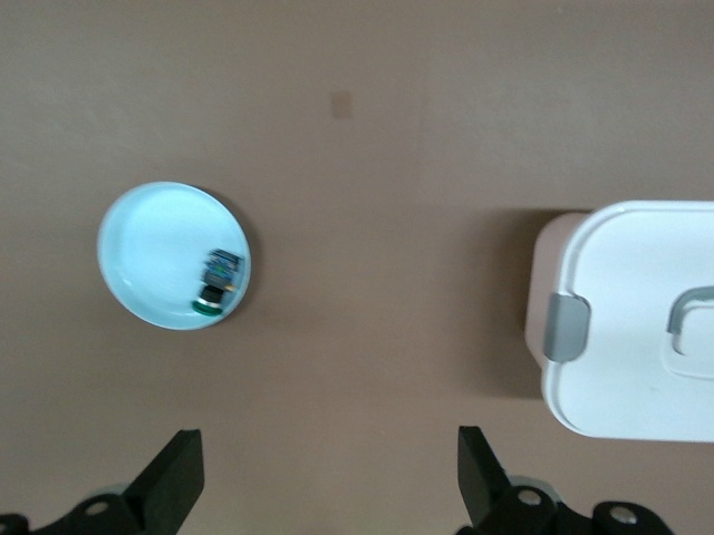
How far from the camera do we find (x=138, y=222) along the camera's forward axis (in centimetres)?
54.2

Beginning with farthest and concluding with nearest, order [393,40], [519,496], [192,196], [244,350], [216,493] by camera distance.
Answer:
[216,493] → [244,350] → [192,196] → [393,40] → [519,496]

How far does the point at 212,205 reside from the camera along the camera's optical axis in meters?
0.53

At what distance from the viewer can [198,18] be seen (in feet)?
1.61

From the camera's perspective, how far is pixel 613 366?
1.361 feet

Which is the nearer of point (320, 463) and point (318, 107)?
point (318, 107)

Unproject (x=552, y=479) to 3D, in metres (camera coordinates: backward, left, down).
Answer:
(-0.619, -0.278, 0.300)

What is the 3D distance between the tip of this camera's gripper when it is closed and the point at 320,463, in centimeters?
50.4

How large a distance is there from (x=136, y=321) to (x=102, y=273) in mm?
76

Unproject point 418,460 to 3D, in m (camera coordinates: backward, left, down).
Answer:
(-0.616, -0.084, 0.270)

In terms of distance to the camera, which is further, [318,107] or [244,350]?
[244,350]

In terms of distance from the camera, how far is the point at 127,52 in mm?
500

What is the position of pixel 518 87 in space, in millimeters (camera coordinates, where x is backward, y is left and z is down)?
(-502, -184, -216)

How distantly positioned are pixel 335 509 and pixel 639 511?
0.63 metres

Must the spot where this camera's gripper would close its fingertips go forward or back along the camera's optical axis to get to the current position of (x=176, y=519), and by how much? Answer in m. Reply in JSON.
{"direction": "back", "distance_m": 0.034}

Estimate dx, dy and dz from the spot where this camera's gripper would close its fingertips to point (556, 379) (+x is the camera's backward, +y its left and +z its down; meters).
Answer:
(-0.257, -0.202, 0.043)

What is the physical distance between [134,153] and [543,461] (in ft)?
2.25

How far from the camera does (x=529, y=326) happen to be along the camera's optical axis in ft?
1.75

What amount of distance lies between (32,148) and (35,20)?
14.4 centimetres

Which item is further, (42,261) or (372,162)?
(42,261)

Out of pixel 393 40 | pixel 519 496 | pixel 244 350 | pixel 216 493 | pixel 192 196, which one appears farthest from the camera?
pixel 216 493

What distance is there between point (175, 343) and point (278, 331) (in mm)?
142

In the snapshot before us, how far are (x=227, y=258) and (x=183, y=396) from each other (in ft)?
0.71

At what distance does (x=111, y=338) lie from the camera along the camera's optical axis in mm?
581

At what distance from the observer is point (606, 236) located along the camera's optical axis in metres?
0.39

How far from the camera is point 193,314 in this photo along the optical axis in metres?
0.56

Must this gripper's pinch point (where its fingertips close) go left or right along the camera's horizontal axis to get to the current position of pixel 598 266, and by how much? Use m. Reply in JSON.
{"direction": "right", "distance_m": 0.228}
